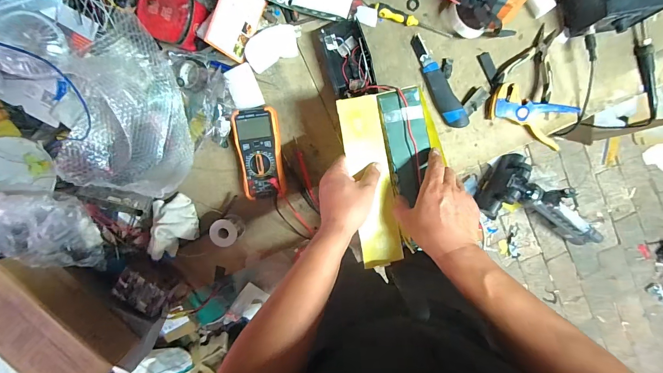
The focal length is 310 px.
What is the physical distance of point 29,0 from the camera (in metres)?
0.51

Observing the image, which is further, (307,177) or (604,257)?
(604,257)

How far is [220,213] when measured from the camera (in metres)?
0.63

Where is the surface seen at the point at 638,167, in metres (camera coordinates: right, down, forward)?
(1.347, -0.082, 1.349)

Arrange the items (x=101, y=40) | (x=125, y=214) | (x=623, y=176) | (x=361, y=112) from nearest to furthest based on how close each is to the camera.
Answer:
(x=361, y=112) → (x=101, y=40) → (x=125, y=214) → (x=623, y=176)

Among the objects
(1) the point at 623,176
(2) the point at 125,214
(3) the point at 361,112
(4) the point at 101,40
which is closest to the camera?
(3) the point at 361,112

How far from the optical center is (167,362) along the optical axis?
1169 millimetres

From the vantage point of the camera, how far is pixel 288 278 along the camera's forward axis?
383 mm

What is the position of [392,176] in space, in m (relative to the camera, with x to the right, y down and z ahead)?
(0.101, -0.017, 0.507)

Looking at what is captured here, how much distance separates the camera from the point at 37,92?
1.812 feet

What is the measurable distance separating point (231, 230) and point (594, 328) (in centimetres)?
174.6

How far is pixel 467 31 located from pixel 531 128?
22.9 cm

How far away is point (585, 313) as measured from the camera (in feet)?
4.68

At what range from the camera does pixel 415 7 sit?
59.8 centimetres

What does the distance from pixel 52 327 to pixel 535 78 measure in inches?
39.36

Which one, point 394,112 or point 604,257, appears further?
point 604,257

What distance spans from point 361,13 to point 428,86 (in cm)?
19.0

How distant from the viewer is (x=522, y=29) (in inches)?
23.75

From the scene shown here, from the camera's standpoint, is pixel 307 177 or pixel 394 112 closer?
pixel 394 112

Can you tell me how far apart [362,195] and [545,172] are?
124.8 cm

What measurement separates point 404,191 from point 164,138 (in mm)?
456

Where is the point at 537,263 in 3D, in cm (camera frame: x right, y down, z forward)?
(93.7, 35.1, 139.6)

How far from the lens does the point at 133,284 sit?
59.9 cm
